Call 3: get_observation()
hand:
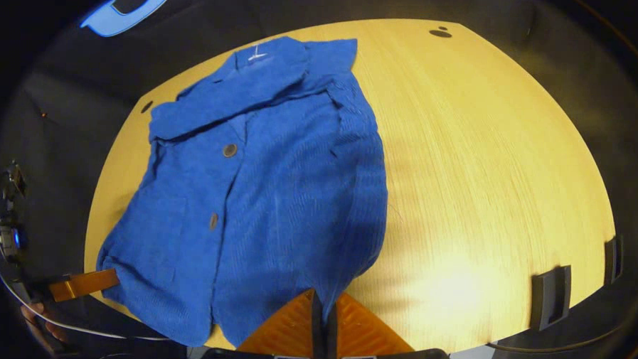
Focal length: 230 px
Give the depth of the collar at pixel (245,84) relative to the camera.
0.362 m
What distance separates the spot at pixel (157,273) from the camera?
0.221 m
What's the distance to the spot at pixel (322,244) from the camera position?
0.203 m
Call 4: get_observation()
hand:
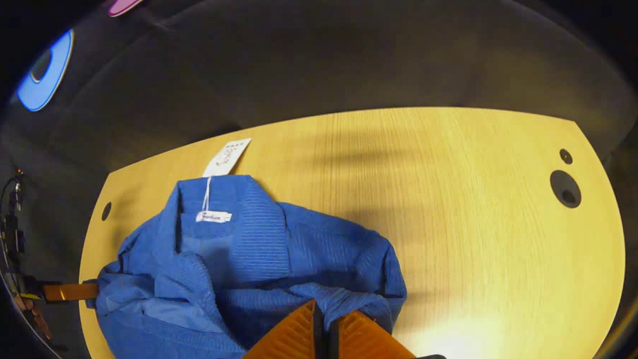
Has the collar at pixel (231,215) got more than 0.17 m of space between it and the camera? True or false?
true
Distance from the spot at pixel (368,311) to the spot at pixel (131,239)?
0.368 m
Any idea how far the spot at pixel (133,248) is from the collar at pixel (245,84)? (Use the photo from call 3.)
0.358 m
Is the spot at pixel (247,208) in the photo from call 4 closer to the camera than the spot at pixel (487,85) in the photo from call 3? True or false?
true
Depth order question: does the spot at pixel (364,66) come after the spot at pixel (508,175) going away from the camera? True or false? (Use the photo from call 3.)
true
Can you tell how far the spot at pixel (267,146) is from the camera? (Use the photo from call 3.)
0.260 m
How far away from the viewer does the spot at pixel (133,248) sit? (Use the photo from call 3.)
0.242 m
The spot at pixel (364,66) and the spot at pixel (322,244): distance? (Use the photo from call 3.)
0.330 m
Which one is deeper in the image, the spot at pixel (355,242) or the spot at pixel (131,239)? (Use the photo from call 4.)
the spot at pixel (131,239)
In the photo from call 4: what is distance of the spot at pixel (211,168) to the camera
0.294 m
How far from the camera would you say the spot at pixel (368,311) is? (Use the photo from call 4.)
0.115 m
